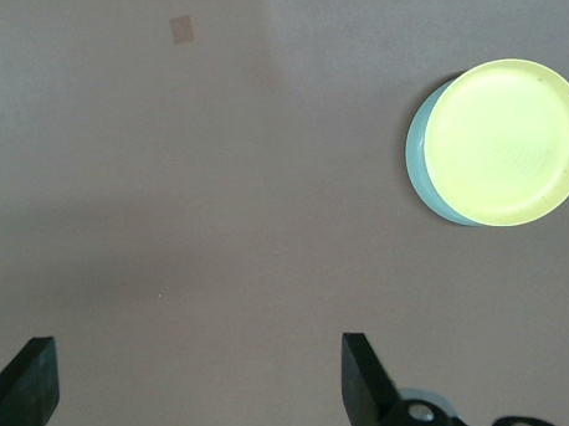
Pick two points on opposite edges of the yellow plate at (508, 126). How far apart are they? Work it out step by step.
Physical span ~ 18.3 cm
Opposite edges: (506, 60), (506, 225)
Span in pixels = 225 - 60 = 165 px
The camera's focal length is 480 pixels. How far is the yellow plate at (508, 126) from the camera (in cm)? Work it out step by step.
Distance from the camera = focal length * physical span / span in pixels = 480 * 18.3 / 165 = 53.2 cm
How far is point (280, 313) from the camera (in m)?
0.586
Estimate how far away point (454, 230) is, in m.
0.573
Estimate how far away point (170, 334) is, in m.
0.591
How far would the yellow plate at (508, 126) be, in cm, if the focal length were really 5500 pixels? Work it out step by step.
Distance from the camera = focal length * physical span / span in pixels = 5500 * 18.3 / 165 = 610.0 cm
